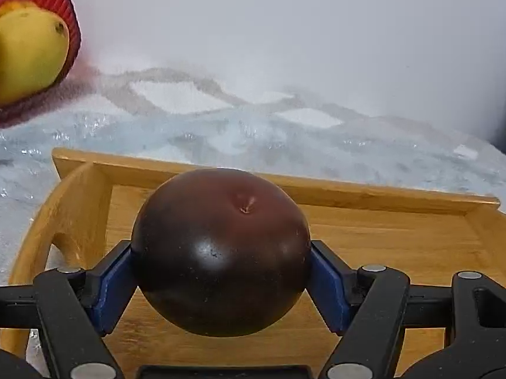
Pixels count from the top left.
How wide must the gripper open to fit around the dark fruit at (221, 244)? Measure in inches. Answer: around 2.2 inches
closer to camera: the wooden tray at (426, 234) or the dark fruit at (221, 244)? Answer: the dark fruit
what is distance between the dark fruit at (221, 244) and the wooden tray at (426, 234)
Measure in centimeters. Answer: around 25.3 centimeters
